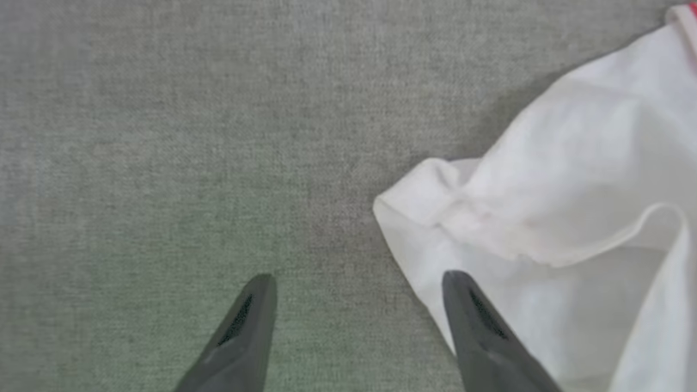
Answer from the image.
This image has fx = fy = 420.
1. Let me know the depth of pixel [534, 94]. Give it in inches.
5.9 inches.
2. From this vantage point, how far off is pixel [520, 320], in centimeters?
12.0 centimeters.
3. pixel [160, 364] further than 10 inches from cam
No.
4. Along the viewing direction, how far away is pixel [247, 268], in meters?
0.137 meters.
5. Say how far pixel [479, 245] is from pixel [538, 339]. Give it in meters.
0.032 meters.
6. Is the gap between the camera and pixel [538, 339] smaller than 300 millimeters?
Yes.
